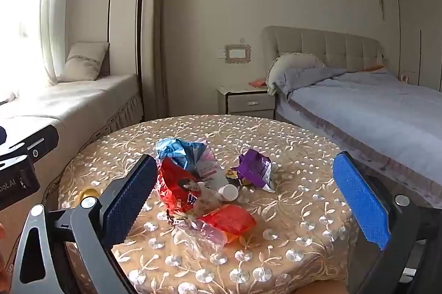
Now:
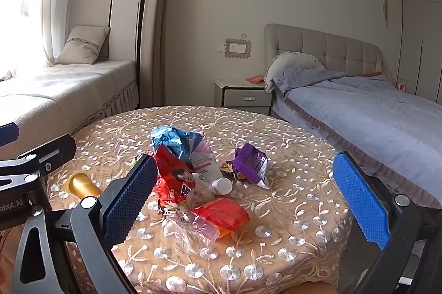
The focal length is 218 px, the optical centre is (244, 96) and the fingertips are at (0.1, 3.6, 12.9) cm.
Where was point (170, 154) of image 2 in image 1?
[175, 165]
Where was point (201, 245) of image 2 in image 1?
[210, 251]
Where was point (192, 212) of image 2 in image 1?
[200, 219]
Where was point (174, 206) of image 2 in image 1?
[181, 214]
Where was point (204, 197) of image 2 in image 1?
[211, 204]
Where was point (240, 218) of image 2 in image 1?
[247, 223]
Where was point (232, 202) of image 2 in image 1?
[238, 207]
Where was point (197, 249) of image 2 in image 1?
[206, 255]
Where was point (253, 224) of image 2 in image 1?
[261, 228]
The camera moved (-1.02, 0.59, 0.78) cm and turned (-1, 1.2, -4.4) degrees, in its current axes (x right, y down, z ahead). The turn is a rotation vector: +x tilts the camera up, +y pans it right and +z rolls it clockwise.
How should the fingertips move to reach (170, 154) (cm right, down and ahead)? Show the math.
In image 1: (175, 165)
Lens distortion: small
With the camera's turn undone = (175, 165) rotated by (1, -1.2, 4.4) degrees = (165, 156)
Parallax in x = 165 - 170 = -5 px, too small to triangulate
Estimated depth: about 29.9 cm
Right of the camera: about -11.0 cm
Down from the camera: about 8.5 cm
From the fingertips = (right, down, depth) - fingertips = (-11.0, 8.5, 29.9) - (0.1, 3.6, 12.9) = (-11.1, 4.9, 17.0) cm
Between the fingers? no
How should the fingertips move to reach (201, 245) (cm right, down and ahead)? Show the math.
In image 1: (210, 251)
Lens distortion: too large to triangulate
Estimated depth: about 24.2 cm
Right of the camera: about -6.0 cm
Down from the camera: about 20.4 cm
From the fingertips = (right, down, depth) - fingertips = (-6.0, 20.4, 24.2) - (0.1, 3.6, 12.9) = (-6.1, 16.8, 11.3) cm
Between the fingers? no
